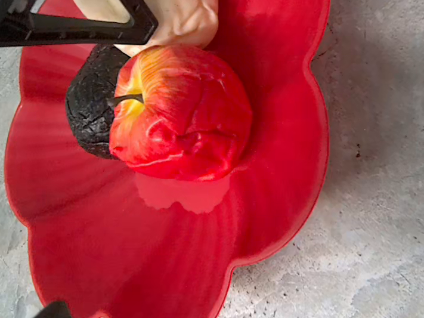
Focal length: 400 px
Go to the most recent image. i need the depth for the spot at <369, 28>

7.9 in.

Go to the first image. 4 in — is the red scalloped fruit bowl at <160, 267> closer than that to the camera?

No.

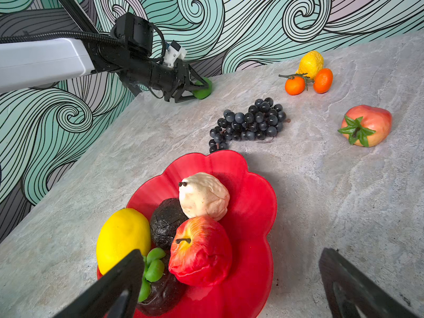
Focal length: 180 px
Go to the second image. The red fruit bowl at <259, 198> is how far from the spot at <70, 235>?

16.6 in.

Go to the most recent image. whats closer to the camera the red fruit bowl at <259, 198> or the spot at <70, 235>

The red fruit bowl at <259, 198>.

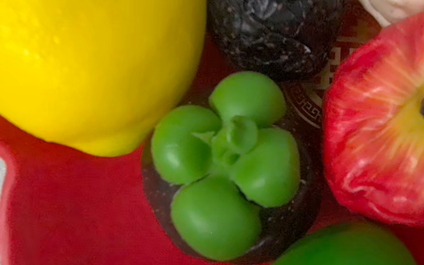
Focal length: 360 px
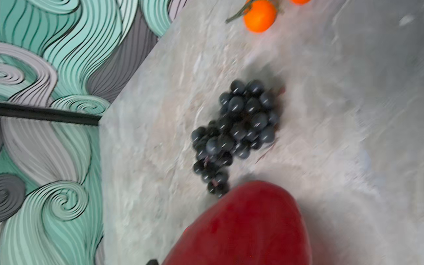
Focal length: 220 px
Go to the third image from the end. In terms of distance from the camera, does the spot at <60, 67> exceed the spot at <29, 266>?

No.

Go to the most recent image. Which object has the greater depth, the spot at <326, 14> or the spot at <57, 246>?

The spot at <57, 246>.

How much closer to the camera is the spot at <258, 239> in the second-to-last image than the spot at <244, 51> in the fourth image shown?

8.1 in.

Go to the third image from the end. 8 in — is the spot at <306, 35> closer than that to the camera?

No.

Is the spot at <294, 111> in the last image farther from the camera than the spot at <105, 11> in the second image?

No.

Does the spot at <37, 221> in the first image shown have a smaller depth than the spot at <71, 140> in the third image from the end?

Yes.

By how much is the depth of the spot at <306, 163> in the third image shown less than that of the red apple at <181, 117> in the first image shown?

3.2 in.

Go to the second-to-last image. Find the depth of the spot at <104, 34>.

4.1 in.

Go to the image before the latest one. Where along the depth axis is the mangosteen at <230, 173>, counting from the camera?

4.1 in.

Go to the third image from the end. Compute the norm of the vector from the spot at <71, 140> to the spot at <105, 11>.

17.0 in.

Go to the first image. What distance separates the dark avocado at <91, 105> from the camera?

10.0 in.

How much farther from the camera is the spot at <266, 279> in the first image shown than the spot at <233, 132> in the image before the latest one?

5.0 in.

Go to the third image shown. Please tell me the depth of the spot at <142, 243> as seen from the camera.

5.5 in.

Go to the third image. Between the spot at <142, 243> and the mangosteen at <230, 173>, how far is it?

2.1 in.

